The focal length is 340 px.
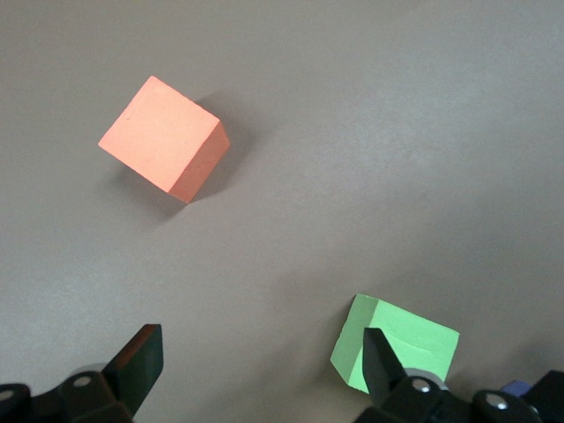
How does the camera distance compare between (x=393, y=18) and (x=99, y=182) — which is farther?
(x=393, y=18)

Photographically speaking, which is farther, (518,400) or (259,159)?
(259,159)

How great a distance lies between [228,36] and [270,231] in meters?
0.180

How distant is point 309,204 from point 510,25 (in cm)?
25.5

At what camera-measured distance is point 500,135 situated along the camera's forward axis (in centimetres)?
30.6

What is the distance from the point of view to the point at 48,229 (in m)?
0.283

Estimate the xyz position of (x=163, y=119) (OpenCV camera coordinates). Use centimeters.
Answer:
(-8.4, -6.6, 23.5)

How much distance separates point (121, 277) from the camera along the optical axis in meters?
0.281

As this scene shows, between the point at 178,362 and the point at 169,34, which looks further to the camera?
the point at 169,34

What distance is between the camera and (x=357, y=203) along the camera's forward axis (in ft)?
0.967

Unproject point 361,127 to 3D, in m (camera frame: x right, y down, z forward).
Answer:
(0.068, -0.078, 0.302)

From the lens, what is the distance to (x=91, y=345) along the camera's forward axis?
275 millimetres

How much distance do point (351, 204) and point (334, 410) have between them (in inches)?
6.70

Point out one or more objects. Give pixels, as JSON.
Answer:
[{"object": "green cube", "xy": [397, 345]}]

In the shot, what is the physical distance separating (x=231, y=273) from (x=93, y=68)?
0.217 m

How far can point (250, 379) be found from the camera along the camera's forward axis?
277 mm

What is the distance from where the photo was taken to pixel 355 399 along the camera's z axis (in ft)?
0.911

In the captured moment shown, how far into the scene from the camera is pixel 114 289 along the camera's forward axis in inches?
11.02
